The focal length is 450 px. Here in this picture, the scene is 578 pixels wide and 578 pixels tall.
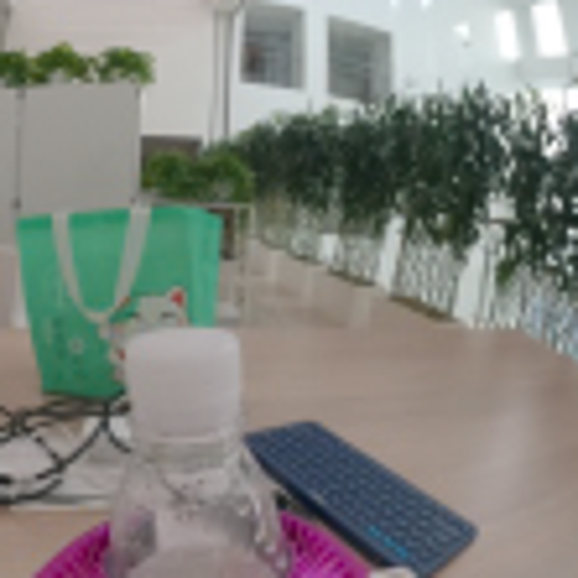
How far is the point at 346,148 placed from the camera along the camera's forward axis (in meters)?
3.645

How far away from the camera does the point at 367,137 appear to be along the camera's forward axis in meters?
3.433

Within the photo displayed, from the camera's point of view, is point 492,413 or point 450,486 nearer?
point 450,486

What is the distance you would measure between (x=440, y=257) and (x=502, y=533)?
277.8cm

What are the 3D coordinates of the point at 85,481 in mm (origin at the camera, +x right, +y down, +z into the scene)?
(-192, 186, 380)

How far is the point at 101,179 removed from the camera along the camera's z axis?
2.585 metres

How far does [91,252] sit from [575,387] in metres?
0.983

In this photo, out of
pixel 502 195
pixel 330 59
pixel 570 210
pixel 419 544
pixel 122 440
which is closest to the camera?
pixel 419 544

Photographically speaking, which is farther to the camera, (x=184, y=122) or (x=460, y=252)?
(x=184, y=122)

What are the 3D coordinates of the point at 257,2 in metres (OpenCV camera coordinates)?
(-0.259, -4.682, 6.323)

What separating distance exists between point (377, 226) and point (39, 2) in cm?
682.8

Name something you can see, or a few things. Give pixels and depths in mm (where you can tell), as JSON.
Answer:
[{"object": "clear water bottle", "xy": [190, 538]}, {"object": "keyboard", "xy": [361, 492], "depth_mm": 411}, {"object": "green bag", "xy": [117, 289], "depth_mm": 514}]

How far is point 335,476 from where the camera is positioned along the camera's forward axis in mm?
435

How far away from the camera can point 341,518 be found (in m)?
0.366

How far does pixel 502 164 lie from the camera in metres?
2.454

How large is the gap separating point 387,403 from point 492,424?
6.90 inches

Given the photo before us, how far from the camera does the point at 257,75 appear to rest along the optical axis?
21.836 feet

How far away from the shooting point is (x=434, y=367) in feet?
2.891
